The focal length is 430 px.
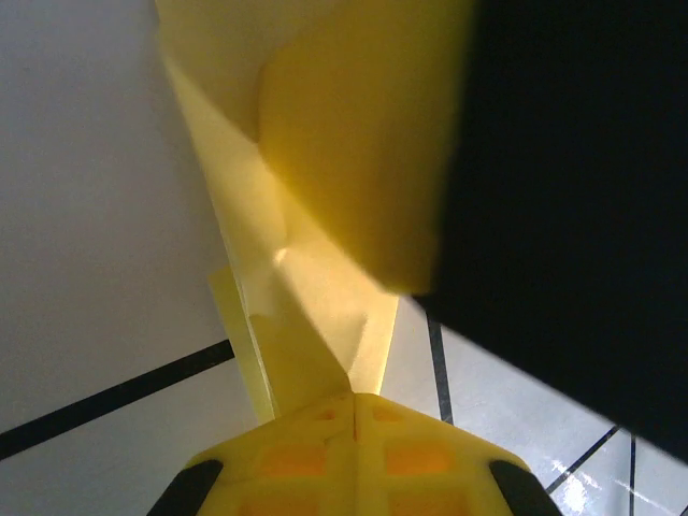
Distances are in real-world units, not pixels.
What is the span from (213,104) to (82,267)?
3.1 centimetres

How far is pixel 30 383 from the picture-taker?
0.063 m

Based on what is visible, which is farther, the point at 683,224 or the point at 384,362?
the point at 384,362

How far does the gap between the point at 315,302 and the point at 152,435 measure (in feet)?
0.120

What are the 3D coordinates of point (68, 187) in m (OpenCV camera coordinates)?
(-0.040, -0.011, 0.061)

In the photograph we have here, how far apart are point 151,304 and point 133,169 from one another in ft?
0.072

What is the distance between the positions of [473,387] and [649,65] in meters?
0.100

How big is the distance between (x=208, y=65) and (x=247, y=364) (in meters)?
0.051

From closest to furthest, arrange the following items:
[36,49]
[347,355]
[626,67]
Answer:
1. [626,67]
2. [36,49]
3. [347,355]

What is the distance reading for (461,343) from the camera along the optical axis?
11.2 cm

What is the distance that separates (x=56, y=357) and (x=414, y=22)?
0.067 metres

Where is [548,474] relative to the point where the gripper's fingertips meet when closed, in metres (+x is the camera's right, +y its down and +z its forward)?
(0.071, 0.041, 0.054)

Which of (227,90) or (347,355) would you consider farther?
(347,355)

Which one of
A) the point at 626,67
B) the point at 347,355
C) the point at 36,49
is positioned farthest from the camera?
the point at 347,355

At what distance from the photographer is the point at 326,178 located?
0.053 m

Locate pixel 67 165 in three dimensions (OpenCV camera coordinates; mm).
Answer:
(-39, -14, 60)

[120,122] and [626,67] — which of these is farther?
[120,122]

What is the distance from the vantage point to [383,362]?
0.318 feet

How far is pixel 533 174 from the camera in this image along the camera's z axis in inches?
1.47

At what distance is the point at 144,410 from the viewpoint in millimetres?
72

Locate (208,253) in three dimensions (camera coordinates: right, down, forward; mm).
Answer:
(-23, -1, 73)

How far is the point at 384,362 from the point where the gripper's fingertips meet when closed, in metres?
0.014

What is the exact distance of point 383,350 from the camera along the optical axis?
0.095m

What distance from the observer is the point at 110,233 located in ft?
0.213

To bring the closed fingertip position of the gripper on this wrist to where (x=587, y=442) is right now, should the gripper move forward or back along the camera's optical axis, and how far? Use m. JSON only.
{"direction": "forward", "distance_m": 0.065}

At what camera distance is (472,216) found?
1.59 inches

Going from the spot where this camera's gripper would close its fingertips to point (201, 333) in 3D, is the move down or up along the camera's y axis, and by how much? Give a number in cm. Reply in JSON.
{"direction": "up", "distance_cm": 2.1}
